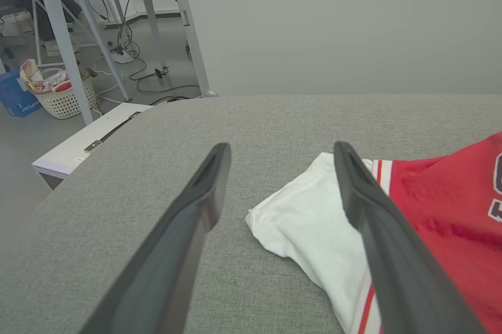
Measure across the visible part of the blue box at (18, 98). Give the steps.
Actual span: about 20.5 cm
Edges: (2, 74), (28, 114)
Span in pixels = sqrt((28 - 2)^2 + (114 - 74)^2) = 48 px
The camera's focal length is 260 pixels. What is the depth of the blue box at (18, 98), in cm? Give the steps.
Depth = focal length * actual span / span in pixels = 260 * 20.5 / 48 = 111.0 cm
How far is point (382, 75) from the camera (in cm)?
60.7
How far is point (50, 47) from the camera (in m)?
1.91
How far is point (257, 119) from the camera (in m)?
0.37
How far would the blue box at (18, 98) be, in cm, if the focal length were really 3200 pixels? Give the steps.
Depth = focal length * actual span / span in pixels = 3200 * 20.5 / 48 = 1366.7 cm
